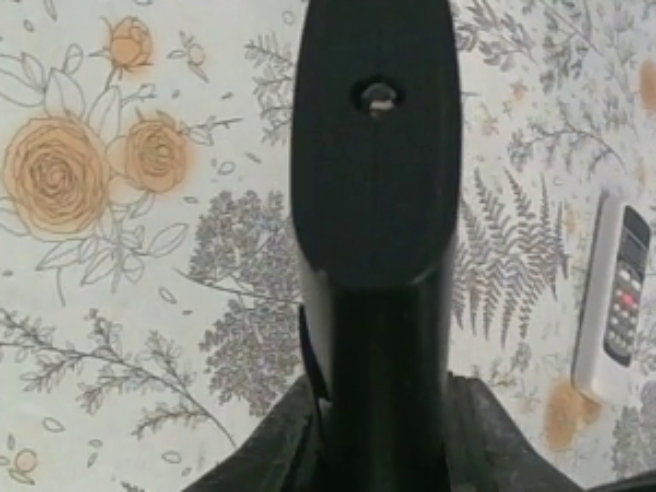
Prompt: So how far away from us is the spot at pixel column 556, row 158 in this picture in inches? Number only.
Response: 22.6

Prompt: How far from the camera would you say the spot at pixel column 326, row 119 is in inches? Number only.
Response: 3.2

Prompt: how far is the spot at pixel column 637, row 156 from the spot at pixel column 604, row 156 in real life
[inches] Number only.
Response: 2.2

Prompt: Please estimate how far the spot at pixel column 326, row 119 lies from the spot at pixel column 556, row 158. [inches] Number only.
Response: 20.2

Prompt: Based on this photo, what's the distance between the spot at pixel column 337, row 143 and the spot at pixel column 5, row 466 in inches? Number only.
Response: 10.1

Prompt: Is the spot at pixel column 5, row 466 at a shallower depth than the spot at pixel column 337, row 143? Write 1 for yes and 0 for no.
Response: 0

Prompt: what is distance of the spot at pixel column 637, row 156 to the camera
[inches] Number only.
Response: 26.1

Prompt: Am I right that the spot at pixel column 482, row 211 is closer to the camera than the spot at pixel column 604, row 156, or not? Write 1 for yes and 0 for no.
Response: 1

